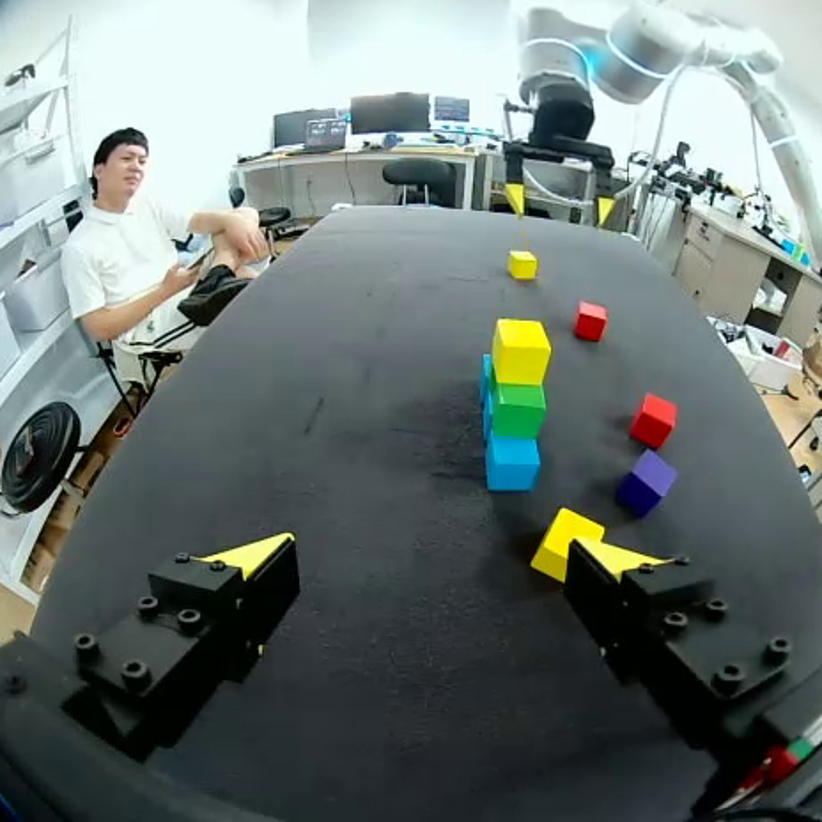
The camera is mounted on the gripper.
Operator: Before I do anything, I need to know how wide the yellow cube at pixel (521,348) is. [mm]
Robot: 35 mm
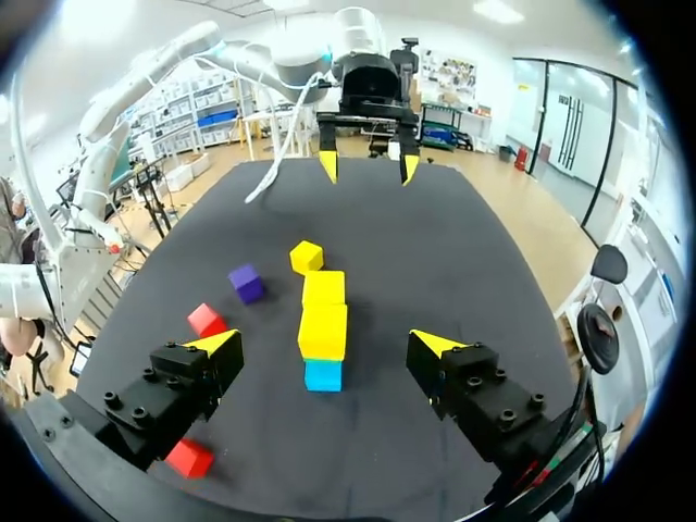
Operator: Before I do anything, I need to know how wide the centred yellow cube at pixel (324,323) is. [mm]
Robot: 30 mm
